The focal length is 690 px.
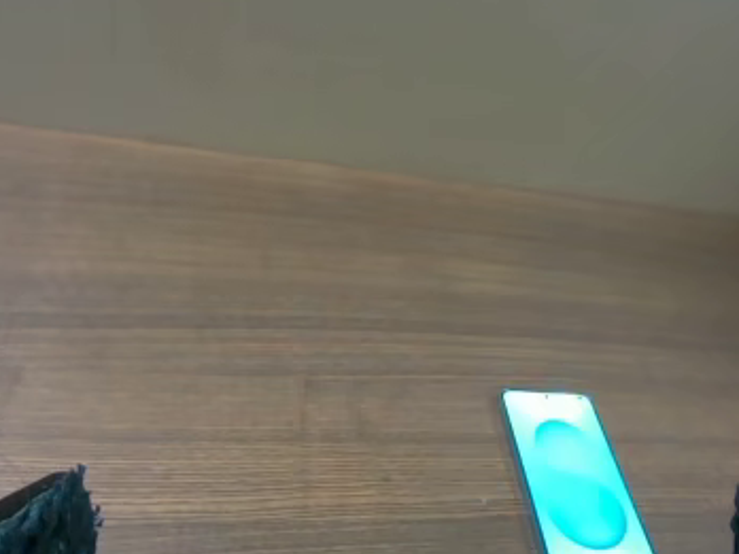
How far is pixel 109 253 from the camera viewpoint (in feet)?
1.698

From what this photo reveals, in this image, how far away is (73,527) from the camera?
0.309 feet

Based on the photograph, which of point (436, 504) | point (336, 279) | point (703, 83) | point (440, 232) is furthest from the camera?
point (703, 83)

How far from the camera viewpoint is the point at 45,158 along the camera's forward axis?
594 millimetres

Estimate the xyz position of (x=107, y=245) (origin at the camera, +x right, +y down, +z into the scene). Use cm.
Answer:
(-19.1, -2.3, 52.3)

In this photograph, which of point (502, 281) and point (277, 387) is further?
point (502, 281)

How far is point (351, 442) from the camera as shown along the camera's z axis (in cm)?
42.6

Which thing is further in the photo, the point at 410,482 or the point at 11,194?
the point at 11,194

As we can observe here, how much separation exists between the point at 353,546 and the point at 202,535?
0.078 m

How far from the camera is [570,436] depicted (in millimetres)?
452

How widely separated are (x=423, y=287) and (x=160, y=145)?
0.921ft

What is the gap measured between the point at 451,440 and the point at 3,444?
0.254 m

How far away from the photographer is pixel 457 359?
50.3 cm

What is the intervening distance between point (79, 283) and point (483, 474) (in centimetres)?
30.0

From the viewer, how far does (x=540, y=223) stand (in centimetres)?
68.1

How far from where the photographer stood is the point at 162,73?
2.006 ft

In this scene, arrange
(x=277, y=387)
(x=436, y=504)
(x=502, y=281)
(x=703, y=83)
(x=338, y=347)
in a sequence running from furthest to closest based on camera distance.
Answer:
1. (x=703, y=83)
2. (x=502, y=281)
3. (x=338, y=347)
4. (x=277, y=387)
5. (x=436, y=504)

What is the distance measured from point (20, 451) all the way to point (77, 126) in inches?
13.67

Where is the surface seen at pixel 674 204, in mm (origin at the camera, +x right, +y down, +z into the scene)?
(356, -84, 773)

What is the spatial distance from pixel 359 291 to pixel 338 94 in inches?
8.20

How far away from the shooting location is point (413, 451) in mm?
429

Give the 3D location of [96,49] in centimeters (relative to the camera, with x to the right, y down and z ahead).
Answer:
(-22.6, -19.0, 59.3)

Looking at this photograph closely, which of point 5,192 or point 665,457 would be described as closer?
point 665,457
